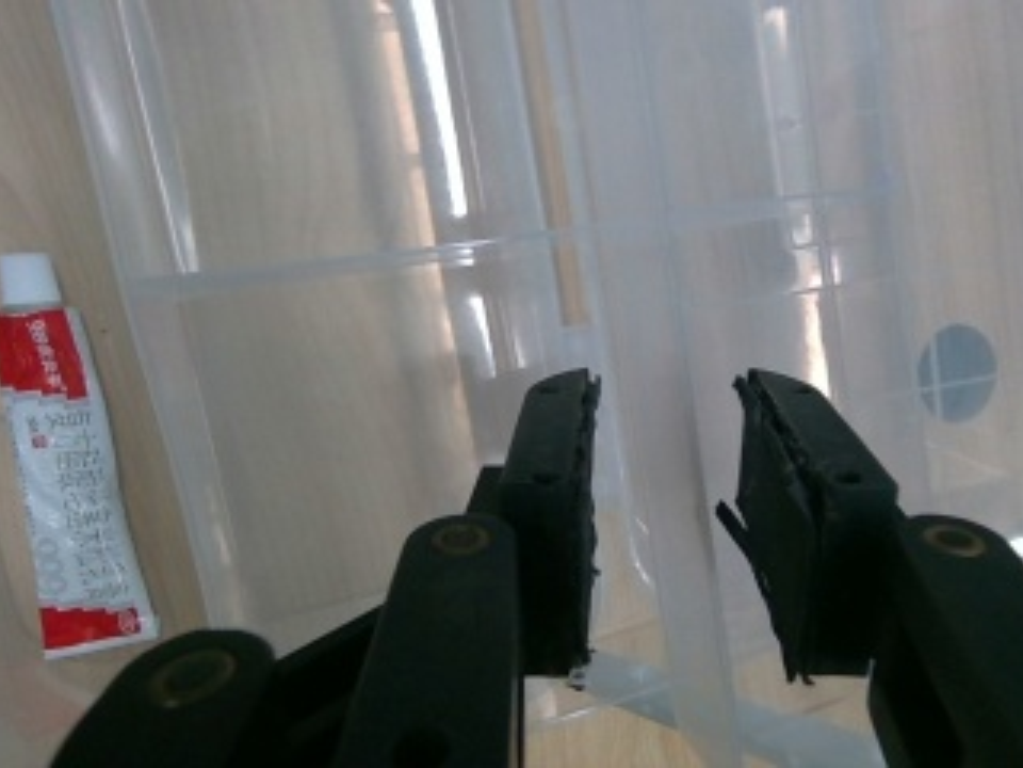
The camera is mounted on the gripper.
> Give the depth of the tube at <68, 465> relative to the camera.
Its depth is about 0.220 metres.
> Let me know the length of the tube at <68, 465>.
Probably 0.131 metres.
